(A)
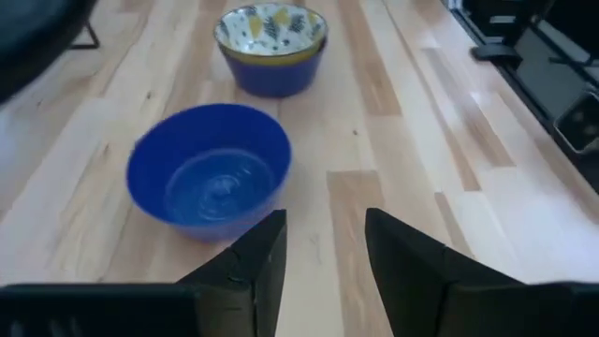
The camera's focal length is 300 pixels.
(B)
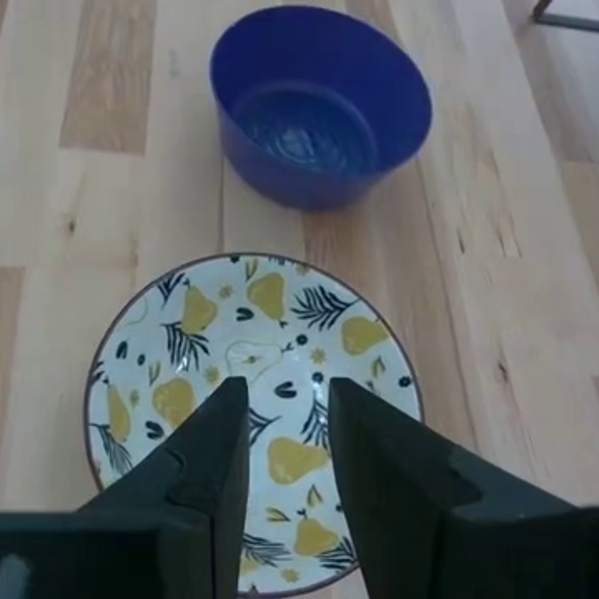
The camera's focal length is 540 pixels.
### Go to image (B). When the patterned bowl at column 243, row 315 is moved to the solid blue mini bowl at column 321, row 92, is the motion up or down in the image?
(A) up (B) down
A

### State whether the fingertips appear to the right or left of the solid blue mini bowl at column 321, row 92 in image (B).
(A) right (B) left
B

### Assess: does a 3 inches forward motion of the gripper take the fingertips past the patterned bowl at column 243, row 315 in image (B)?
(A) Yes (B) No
B

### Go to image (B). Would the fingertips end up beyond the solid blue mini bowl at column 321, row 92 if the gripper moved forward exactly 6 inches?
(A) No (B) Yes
A

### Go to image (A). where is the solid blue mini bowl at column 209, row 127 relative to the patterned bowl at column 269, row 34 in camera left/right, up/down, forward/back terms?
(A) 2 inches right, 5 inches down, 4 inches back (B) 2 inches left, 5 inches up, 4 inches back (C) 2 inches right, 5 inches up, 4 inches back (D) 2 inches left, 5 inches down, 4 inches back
D

